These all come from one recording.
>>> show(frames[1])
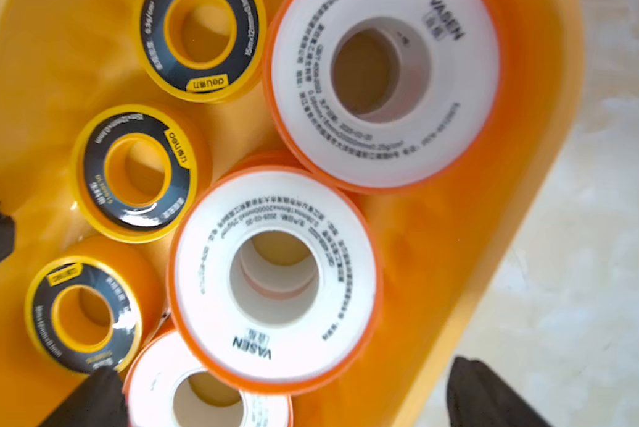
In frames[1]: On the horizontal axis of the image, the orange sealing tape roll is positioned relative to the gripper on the left.
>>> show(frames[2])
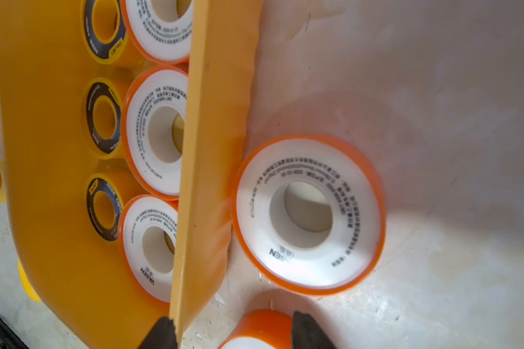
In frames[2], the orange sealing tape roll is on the left.
